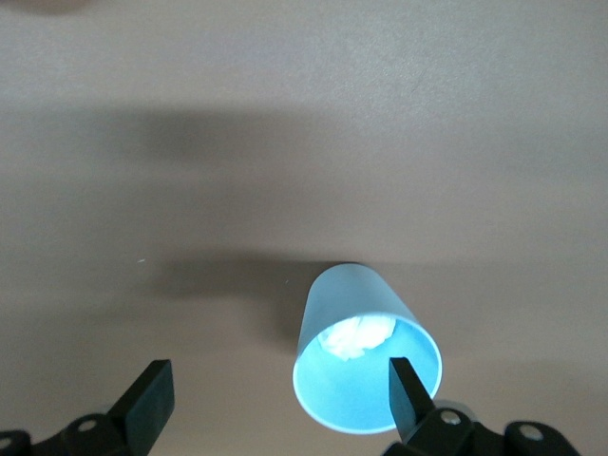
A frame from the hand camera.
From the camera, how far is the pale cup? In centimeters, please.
23.4 cm
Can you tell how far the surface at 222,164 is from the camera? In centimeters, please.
23.2 cm
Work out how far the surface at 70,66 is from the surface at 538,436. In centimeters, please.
27.2 cm
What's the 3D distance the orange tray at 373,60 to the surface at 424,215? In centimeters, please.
not visible
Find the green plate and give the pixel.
green plate not visible
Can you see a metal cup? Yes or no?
no
